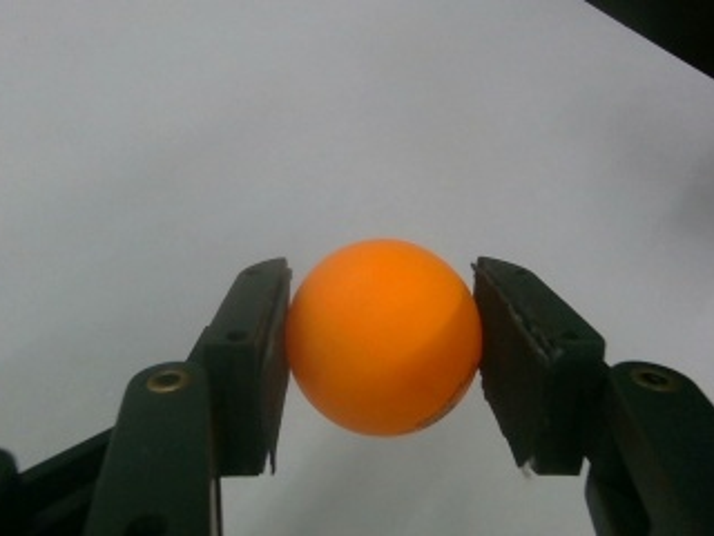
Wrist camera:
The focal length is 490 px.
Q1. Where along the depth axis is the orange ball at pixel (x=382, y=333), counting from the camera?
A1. That's 87 millimeters.

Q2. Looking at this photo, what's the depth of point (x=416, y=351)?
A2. Maybe 87 millimeters.

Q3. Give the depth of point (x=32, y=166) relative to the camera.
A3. About 220 millimeters.

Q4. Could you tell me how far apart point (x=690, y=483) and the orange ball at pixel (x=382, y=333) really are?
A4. Looks like 48 millimeters.

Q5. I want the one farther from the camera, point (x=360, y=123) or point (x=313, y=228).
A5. Point (x=360, y=123) is deeper.

